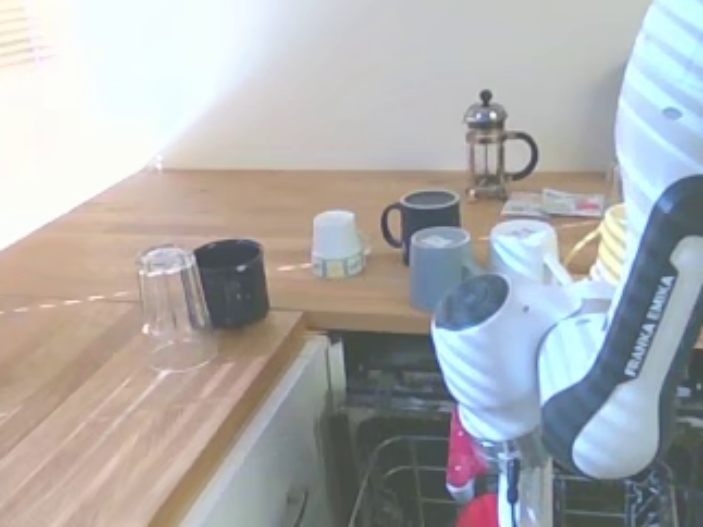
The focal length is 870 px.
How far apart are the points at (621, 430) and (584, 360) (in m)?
0.060
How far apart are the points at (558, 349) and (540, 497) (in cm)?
18.4
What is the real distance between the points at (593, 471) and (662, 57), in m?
0.309
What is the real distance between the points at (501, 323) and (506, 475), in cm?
15.6
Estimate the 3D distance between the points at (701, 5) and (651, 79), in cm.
5.7
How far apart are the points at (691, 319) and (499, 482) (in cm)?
26.7
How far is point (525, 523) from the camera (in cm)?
75.9
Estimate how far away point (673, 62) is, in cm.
57.1
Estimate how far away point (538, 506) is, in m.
0.804
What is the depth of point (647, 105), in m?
0.593
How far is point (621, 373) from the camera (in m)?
0.627
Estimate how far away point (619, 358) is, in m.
0.624
